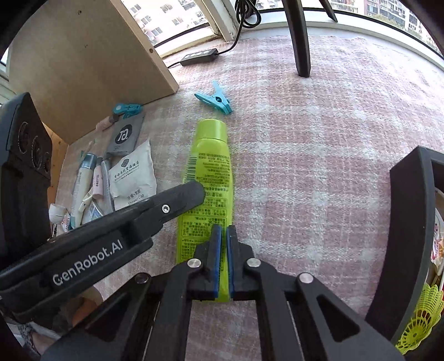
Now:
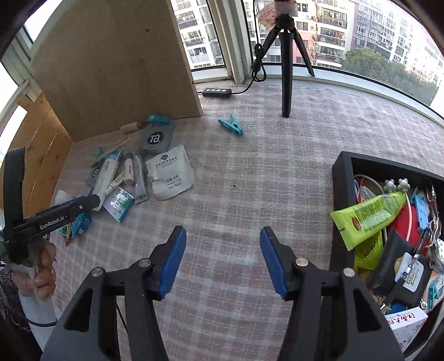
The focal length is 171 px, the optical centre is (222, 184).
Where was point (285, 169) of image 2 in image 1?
[308, 175]
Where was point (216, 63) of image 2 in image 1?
[197, 23]
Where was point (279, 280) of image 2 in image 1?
on the gripper
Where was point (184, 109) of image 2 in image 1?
[153, 90]
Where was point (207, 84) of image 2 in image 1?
[190, 49]
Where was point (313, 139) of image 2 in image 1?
[356, 114]
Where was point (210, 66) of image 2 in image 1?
[190, 28]
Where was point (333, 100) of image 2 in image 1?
[372, 54]
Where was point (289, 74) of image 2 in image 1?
[295, 4]
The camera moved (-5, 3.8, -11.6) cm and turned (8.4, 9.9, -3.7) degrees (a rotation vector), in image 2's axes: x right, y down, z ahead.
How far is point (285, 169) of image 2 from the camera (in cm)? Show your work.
Same point in image 1: (308, 175)
Lens distortion: too large to triangulate
Depth ~ 24.6 cm
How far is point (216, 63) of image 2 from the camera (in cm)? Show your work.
Same point in image 1: (197, 23)
Lens distortion: too large to triangulate
Depth ~ 35.6 cm
